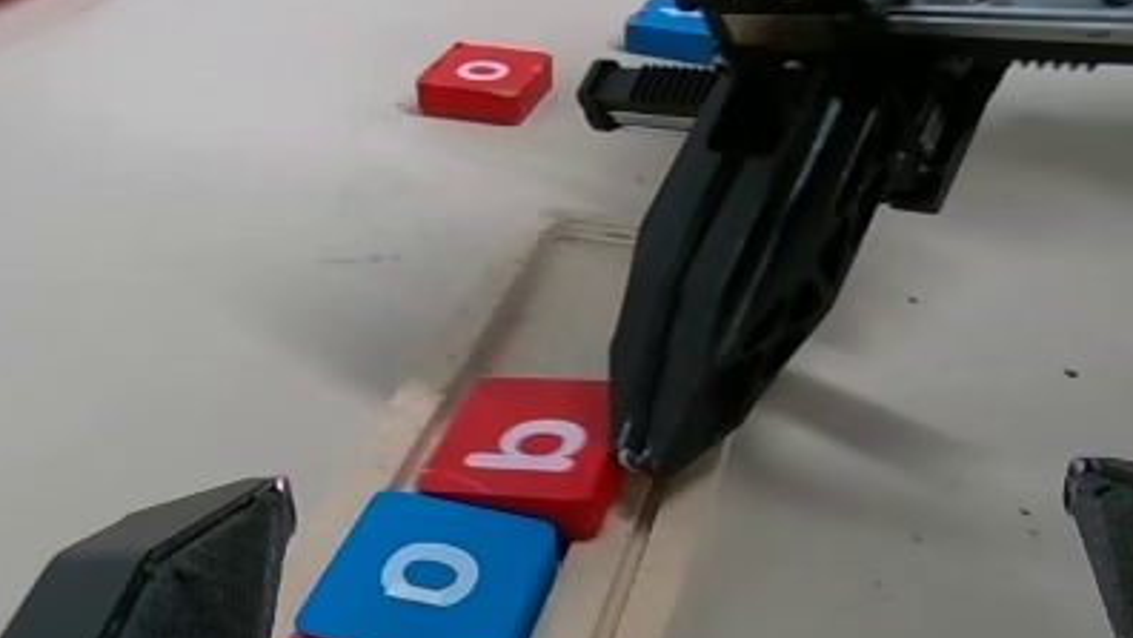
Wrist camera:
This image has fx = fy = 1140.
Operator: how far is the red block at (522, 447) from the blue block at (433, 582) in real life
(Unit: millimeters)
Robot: 31 millimeters.
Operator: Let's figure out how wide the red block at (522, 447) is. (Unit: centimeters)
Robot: 3.1 centimeters.
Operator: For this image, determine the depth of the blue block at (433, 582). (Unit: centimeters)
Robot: 16.4 centimeters.
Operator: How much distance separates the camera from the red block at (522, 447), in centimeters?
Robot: 18.6 centimeters.
